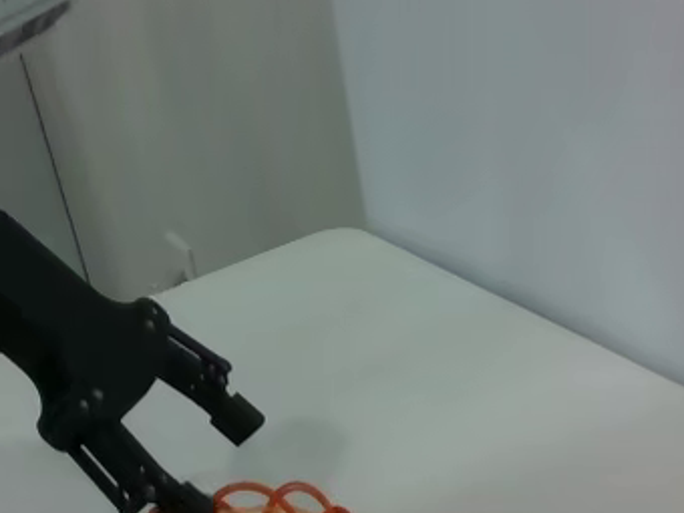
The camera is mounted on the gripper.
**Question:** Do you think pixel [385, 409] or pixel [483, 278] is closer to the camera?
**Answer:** pixel [385, 409]

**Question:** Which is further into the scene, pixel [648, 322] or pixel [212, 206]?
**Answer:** pixel [212, 206]

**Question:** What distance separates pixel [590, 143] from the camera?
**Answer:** ~664 mm

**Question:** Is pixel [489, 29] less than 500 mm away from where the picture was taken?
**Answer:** no

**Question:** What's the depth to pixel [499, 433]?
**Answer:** ~641 mm

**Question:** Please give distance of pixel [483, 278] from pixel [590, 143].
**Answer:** ~166 mm

